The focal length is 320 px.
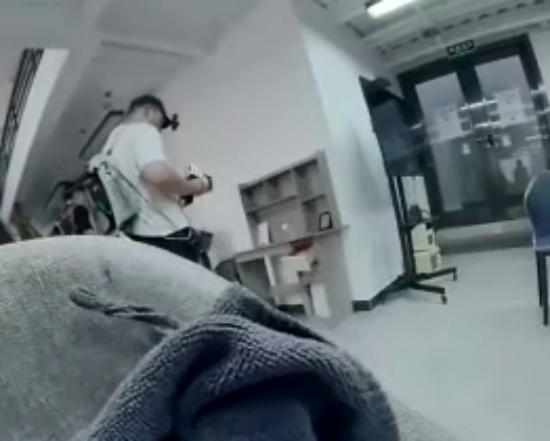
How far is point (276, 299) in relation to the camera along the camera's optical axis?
3129 millimetres

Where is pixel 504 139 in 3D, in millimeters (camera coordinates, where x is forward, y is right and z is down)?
(4099, 3153, -1297)

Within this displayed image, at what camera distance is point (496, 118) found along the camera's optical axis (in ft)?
13.63

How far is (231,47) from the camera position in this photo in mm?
3179

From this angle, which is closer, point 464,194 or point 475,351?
point 475,351

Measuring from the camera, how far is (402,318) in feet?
7.24

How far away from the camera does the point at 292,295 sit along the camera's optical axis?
3.00m

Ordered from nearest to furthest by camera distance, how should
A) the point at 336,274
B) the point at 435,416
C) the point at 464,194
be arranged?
the point at 435,416
the point at 336,274
the point at 464,194

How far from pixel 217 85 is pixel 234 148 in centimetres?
71.3

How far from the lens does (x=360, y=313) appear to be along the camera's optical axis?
8.485ft

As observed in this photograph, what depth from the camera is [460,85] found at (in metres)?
4.43

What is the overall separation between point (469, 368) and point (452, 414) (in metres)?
0.39

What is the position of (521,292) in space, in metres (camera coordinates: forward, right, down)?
(2.077, 1.892, 0.434)

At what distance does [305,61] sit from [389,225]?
174.0 cm

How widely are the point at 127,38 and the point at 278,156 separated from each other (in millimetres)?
1680

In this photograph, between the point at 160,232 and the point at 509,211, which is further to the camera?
the point at 509,211

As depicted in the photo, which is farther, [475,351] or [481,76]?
[481,76]

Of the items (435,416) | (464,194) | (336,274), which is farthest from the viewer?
(464,194)

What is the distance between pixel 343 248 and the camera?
268.4 centimetres

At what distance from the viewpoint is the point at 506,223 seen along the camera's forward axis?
411.6 cm

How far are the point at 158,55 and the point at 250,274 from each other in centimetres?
261.8

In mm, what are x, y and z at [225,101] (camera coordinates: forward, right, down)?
(3298, -483, -1211)

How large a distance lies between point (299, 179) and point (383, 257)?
109.1 centimetres
